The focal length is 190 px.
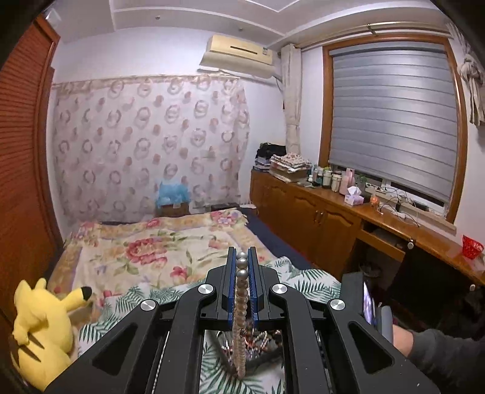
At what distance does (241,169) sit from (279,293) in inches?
89.99

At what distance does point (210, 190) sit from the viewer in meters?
2.165

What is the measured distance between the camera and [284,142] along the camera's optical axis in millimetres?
2330

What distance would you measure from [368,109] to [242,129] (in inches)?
56.72

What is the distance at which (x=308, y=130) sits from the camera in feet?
6.388

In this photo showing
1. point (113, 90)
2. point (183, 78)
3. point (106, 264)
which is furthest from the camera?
point (183, 78)

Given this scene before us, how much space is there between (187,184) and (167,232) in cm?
94.7

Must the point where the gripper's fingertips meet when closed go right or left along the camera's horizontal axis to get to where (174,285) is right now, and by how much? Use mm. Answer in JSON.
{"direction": "left", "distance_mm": 315}

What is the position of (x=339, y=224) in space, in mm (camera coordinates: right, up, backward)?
(746, -135, -1293)

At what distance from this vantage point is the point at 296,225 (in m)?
1.740

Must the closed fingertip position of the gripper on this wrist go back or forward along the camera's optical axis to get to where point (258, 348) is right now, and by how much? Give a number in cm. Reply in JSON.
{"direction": "forward", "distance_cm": 13.3}

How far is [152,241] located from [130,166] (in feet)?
3.430

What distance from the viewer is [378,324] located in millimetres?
177

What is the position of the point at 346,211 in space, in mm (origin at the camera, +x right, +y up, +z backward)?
(773, -34, -1239)

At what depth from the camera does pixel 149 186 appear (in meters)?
1.847

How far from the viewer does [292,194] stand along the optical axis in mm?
1749

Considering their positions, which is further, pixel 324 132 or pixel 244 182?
pixel 244 182

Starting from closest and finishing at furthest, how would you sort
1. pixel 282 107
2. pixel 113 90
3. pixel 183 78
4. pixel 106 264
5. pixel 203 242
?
1. pixel 106 264
2. pixel 203 242
3. pixel 113 90
4. pixel 183 78
5. pixel 282 107

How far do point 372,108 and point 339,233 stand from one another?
1221 mm

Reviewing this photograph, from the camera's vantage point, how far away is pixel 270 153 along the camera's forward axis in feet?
6.817

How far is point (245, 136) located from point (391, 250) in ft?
6.288

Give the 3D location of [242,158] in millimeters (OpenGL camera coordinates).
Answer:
(-5, 576, -2229)

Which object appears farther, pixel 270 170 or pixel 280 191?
pixel 270 170

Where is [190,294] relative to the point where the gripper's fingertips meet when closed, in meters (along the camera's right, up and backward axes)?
(-0.022, -0.003, 0.059)

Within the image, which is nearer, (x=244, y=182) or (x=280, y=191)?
(x=280, y=191)

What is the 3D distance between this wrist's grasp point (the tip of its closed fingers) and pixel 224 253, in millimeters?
967

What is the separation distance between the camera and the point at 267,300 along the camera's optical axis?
7.5 centimetres
